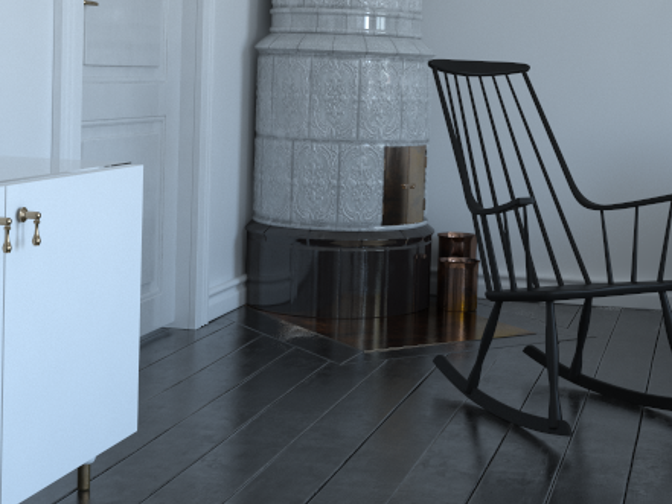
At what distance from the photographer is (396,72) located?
16.9ft

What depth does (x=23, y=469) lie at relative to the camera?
8.77 feet

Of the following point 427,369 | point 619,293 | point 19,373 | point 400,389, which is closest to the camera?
point 19,373

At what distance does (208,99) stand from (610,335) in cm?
172

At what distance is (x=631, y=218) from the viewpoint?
18.1 feet

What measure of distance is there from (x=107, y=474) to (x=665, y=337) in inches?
97.1

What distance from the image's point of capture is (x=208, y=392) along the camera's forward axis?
404 centimetres

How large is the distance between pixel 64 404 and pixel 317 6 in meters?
2.68

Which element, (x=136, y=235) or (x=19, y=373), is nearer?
(x=19, y=373)

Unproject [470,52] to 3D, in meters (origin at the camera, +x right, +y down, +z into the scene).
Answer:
(0.57, -0.85, 5.62)

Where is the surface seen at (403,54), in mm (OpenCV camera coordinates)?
(258, -765, 5144)

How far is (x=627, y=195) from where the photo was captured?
5519 millimetres

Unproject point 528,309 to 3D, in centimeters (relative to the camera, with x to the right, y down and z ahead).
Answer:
(79, 24, 549)

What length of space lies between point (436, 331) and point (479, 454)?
1574mm

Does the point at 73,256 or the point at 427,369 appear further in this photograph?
the point at 427,369

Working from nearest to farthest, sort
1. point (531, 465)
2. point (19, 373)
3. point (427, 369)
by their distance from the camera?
1. point (19, 373)
2. point (531, 465)
3. point (427, 369)

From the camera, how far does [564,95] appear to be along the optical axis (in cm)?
554

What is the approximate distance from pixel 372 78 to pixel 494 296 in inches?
61.7

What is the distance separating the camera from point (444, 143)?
570 centimetres

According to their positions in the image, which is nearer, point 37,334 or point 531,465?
point 37,334

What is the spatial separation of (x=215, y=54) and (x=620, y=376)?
1910 mm

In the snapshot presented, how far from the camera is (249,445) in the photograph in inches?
138

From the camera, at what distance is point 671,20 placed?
5378 mm
